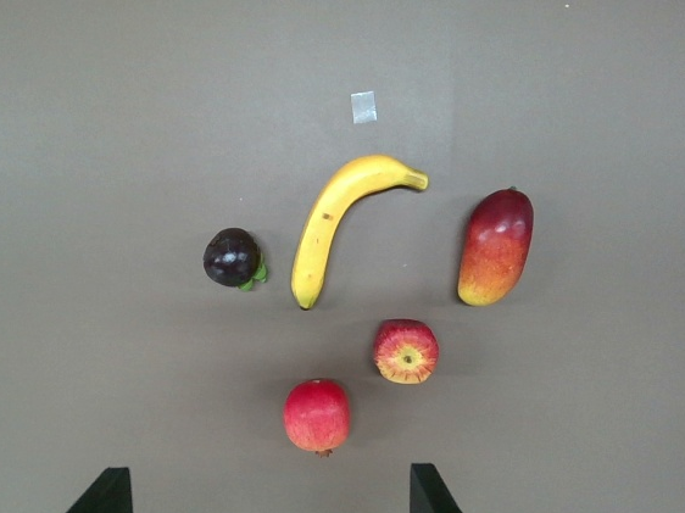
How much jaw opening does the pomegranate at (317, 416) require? roughly 73 mm
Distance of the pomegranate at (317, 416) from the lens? Roughly 499 mm from the viewpoint.
